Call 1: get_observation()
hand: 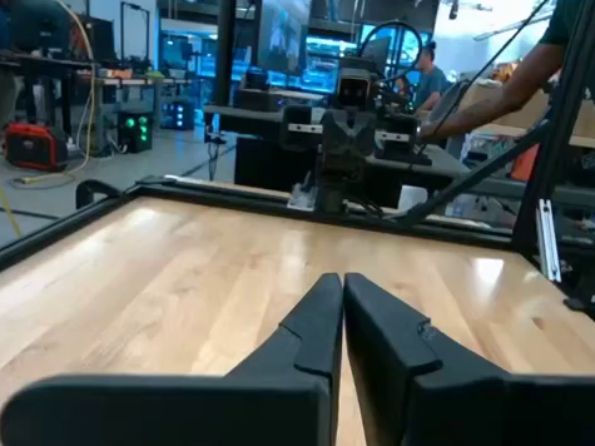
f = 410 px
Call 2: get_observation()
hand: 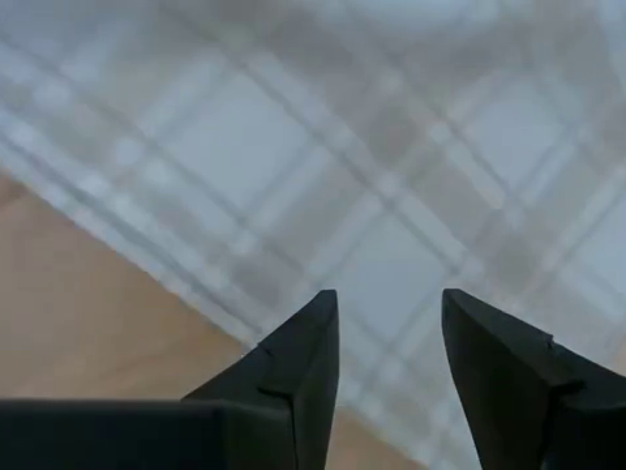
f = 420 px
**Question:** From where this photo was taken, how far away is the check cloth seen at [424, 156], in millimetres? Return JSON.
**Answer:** {"answer_mm": 164}

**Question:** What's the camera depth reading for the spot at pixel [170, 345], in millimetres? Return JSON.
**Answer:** {"answer_mm": 150}

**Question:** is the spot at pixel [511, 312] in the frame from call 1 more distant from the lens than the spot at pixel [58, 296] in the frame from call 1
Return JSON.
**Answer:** {"answer": true}

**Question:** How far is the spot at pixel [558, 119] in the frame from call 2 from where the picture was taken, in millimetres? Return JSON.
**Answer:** {"answer_mm": 175}

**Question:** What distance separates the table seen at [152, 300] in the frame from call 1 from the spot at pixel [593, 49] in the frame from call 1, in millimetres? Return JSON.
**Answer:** {"answer_mm": 739}

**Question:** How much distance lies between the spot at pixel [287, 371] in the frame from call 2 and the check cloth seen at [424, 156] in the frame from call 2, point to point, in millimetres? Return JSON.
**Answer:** {"answer_mm": 123}

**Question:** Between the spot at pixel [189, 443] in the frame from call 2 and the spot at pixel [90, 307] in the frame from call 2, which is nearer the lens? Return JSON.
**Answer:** {"answer": "spot at pixel [189, 443] in the frame from call 2"}

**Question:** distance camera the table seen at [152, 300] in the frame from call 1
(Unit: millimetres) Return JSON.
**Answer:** {"answer_mm": 440}

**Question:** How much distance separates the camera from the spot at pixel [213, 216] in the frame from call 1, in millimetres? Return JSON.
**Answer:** {"answer_mm": 707}

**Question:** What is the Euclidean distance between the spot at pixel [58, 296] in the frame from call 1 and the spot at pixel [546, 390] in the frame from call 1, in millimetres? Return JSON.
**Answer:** {"answer_mm": 480}

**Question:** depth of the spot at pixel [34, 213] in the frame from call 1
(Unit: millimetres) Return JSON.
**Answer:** {"answer_mm": 2845}

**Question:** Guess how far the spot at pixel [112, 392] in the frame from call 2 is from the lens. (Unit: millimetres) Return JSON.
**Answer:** {"answer_mm": 147}

